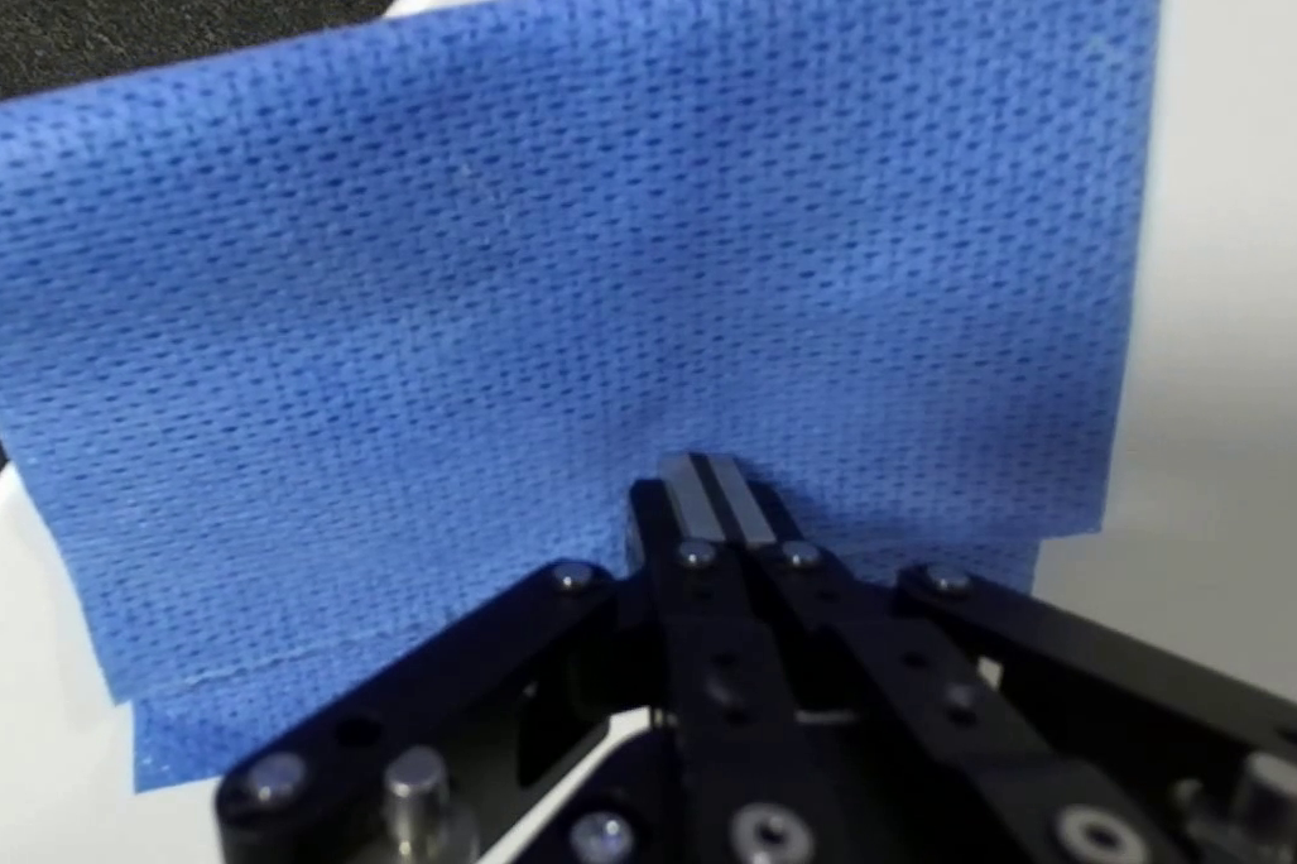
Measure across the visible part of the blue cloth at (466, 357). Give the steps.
True size ~ 19.6 cm
Edges: (13, 459), (1139, 207)
Apparent size = sqrt((1139 - 13)**2 + (459 - 207)**2) = 1154 px
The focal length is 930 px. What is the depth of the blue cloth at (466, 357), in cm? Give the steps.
Depth = focal length * true size / apparent size = 930 * 19.6 / 1154 = 15.8 cm
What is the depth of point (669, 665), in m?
0.10
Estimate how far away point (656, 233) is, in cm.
15.0
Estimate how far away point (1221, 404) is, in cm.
18.6
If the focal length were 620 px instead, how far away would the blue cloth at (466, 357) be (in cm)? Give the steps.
Depth = focal length * true size / apparent size = 620 * 19.6 / 1154 = 10.5 cm
